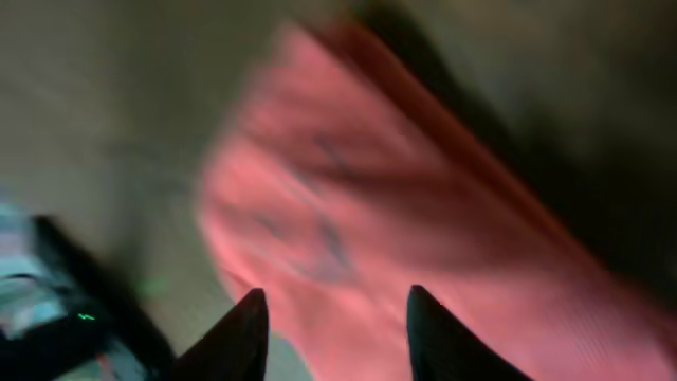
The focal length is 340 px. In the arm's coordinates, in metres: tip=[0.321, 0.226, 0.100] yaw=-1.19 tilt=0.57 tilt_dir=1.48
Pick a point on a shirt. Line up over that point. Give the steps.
Shirt: pixel (423, 243)
Where the gripper would land: (437, 221)
Gap right in the image ≈ -0.007 m
Gap up in the image ≈ -0.014 m
Image right, in the arm's axes = (cos(yaw), sin(yaw)) = (cos(-1.19), sin(-1.19)) = (0.372, -0.928)
Image up, in the arm's axes = (-sin(yaw), cos(yaw)) = (0.928, 0.372)
Move = gap right × image right + gap up × image up = -0.007 × (0.372, -0.928) + (-0.014) × (0.928, 0.372) = (-0.016, 0.001) m
Goal = tip + move = (0.321, 0.226) + (-0.016, 0.001) = (0.305, 0.227) m
Length of the move = √((-0.016)² + 0.001²) = 0.016 m
Lined up already (within 0.02 m)? 0.016 < 0.02, so yes
